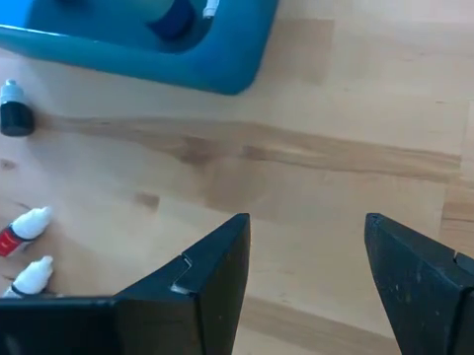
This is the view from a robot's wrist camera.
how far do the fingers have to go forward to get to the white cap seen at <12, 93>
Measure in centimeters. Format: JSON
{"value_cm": 16.6}

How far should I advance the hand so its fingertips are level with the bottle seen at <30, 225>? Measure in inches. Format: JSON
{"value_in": 4.1}

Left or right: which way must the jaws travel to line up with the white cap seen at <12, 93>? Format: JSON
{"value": "left"}

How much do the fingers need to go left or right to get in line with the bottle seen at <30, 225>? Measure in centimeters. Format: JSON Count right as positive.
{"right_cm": -19.3}

